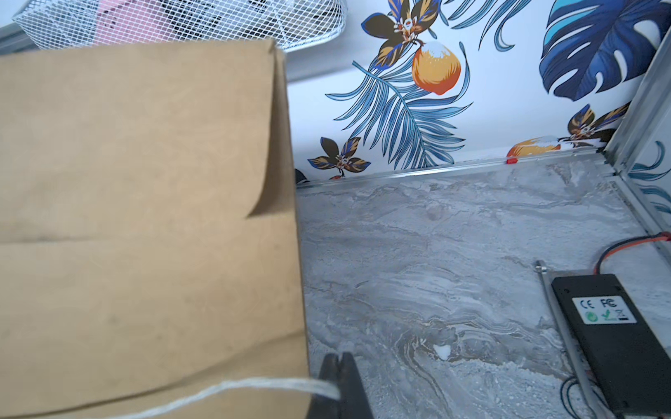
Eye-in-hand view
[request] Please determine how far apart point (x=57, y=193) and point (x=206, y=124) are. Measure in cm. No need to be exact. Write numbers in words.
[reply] Five centimetres.
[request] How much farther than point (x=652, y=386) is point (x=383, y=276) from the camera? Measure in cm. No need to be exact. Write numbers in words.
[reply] Eighteen centimetres.
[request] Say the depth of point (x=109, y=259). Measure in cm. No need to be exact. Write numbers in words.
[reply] Eight centimetres.
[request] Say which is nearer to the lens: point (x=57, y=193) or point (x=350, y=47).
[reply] Point (x=57, y=193).
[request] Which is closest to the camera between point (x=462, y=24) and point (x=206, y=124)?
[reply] Point (x=206, y=124).
